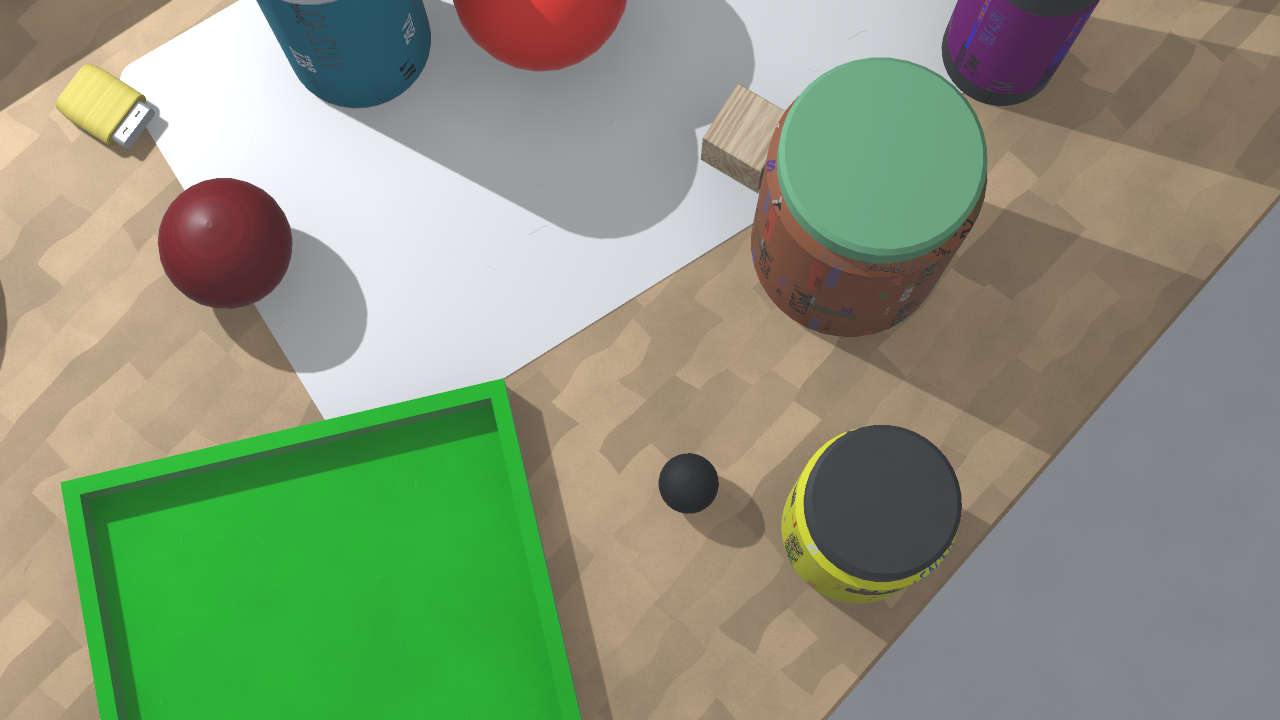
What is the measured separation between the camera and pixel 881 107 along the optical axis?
64.6cm

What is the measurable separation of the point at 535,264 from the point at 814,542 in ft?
0.639

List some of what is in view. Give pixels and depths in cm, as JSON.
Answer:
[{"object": "ball", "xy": [225, 243], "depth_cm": 71.1}]

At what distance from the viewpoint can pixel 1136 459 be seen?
1.683m

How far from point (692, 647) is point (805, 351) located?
140 mm

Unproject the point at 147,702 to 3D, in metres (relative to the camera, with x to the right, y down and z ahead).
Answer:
(-0.209, 0.145, 0.722)

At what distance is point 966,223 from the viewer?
0.654 m

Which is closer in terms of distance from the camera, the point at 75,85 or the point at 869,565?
the point at 869,565

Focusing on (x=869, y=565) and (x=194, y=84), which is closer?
(x=869, y=565)

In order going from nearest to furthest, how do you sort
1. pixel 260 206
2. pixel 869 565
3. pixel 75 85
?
pixel 869 565 < pixel 260 206 < pixel 75 85

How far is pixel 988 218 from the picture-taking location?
77.0 cm

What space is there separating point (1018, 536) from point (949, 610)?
100 mm

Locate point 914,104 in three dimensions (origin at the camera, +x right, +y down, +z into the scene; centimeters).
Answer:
(10.4, -9.7, 64.6)

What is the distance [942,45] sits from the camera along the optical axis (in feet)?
2.574

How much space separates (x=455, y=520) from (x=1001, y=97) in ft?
1.015

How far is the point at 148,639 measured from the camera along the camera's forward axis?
2.388 feet

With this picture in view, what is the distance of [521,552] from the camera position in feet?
2.412

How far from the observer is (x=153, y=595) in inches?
28.81
